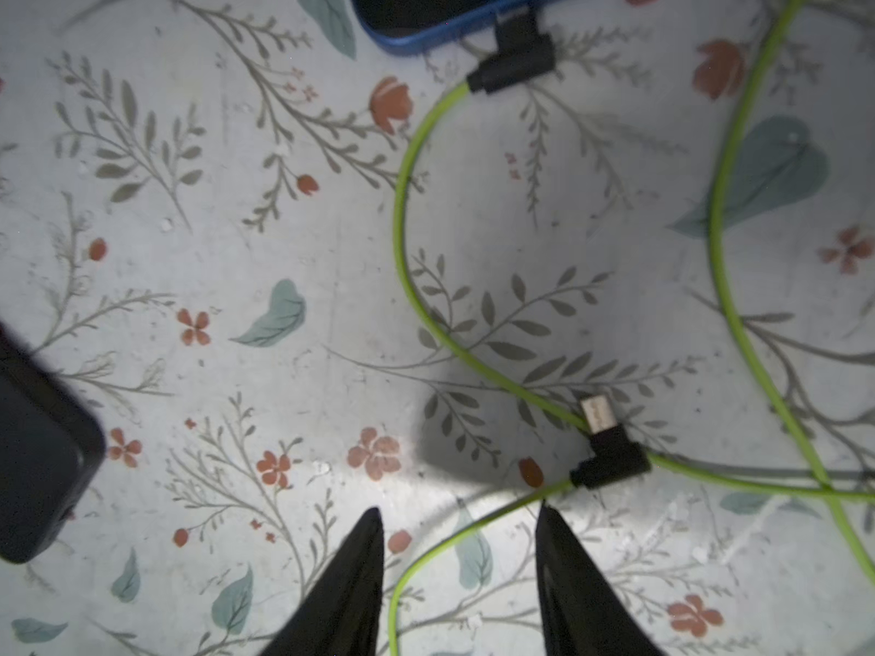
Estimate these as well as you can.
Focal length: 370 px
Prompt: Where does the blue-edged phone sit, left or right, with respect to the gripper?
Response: Left

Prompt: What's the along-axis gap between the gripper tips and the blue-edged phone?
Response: 4.2 centimetres

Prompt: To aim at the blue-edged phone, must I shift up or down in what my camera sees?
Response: Up

